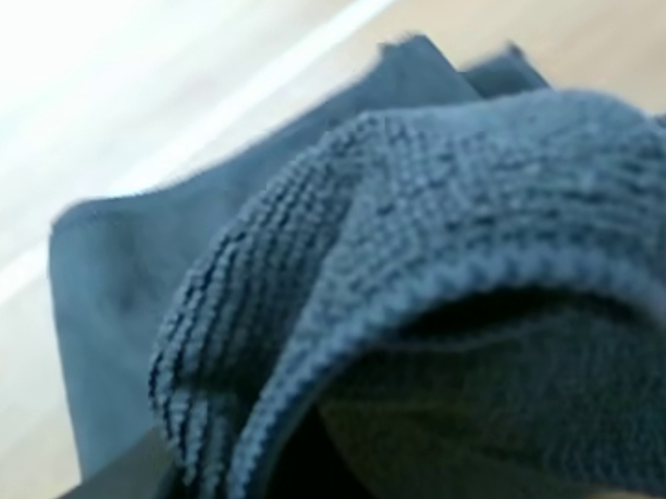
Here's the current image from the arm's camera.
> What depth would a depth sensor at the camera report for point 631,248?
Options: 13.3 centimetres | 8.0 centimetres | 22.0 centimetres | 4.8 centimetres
8.0 centimetres
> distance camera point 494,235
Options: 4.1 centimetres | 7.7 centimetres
7.7 centimetres
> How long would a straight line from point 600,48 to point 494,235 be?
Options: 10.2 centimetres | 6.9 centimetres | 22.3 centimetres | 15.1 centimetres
22.3 centimetres
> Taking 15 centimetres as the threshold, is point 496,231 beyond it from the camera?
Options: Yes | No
No
